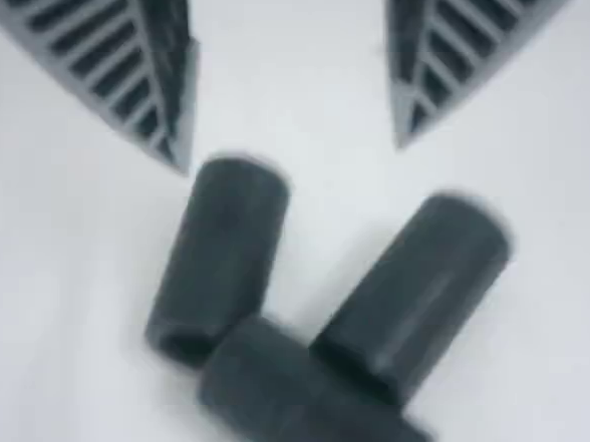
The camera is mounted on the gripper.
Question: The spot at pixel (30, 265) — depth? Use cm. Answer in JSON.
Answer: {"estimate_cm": 20.6}

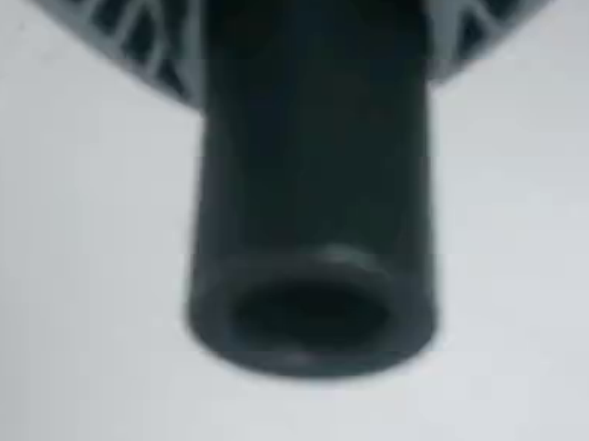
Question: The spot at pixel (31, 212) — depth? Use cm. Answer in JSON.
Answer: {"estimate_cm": 27.0}

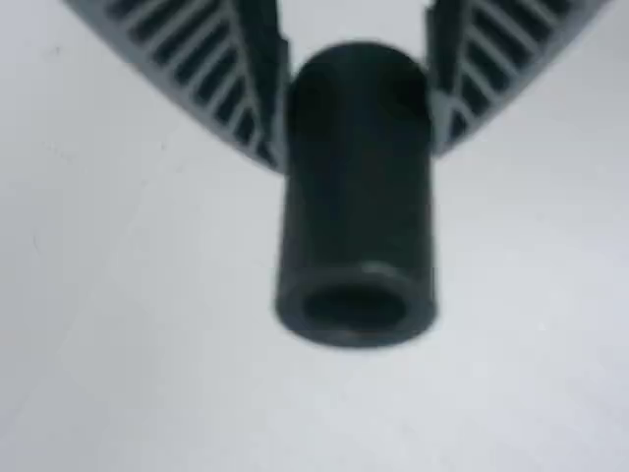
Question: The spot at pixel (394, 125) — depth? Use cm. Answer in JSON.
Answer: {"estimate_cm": 9.5}

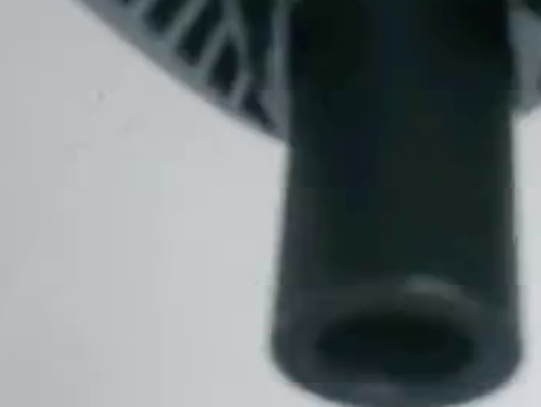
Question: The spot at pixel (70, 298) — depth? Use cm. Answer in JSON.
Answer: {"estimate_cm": 29.1}

